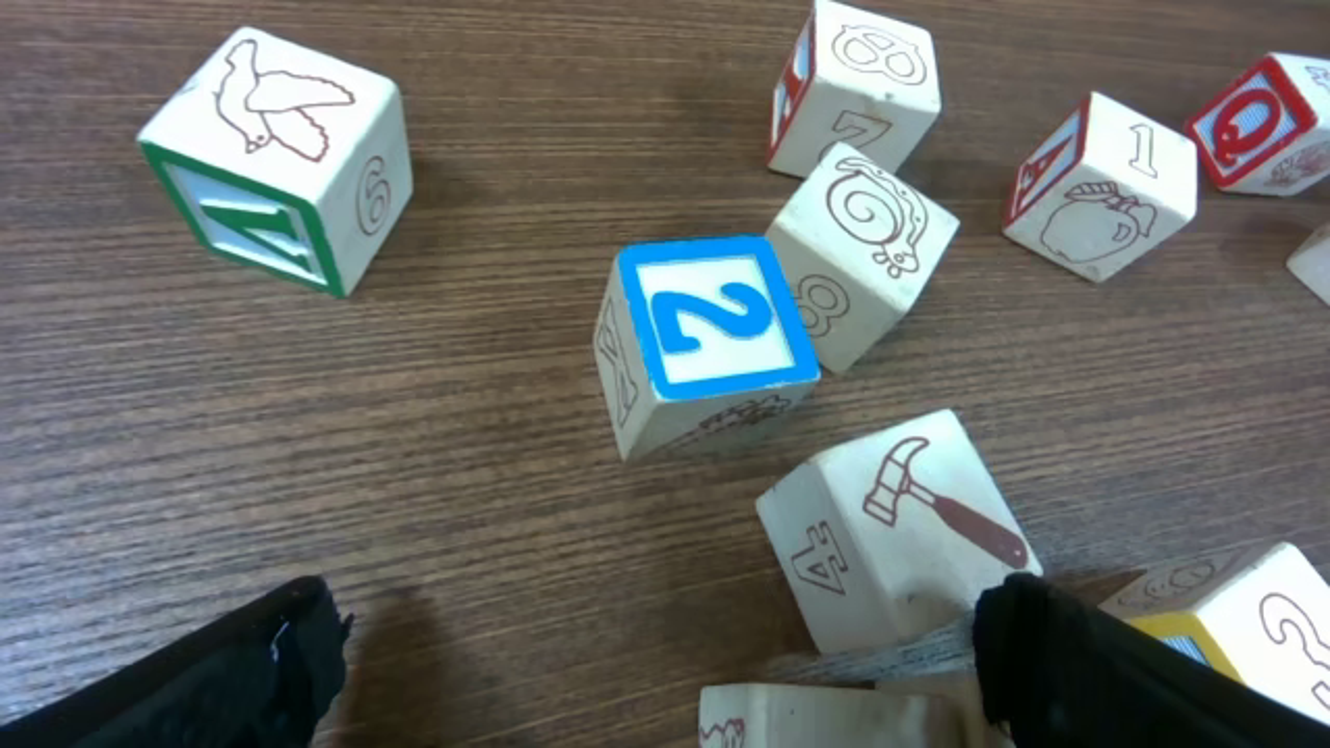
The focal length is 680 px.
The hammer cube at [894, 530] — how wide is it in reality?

4.0 cm

